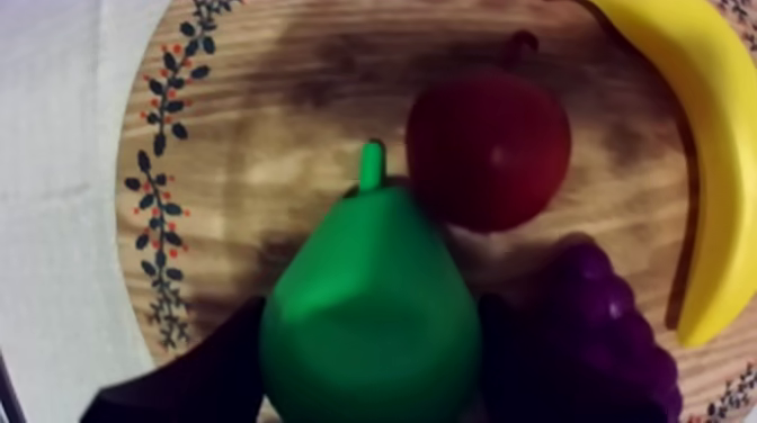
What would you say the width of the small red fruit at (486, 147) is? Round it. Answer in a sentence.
The width across the small red fruit at (486, 147) works out to 5 centimetres.
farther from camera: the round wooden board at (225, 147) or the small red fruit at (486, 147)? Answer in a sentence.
Between the round wooden board at (225, 147) and the small red fruit at (486, 147), the object deeper in the scene is the round wooden board.
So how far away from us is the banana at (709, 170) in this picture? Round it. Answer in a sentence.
From the lens, the banana at (709, 170) is about 12 centimetres away.
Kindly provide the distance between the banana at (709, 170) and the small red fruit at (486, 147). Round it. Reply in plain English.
Straight-line distance, the banana at (709, 170) to the small red fruit at (486, 147): 9 centimetres.
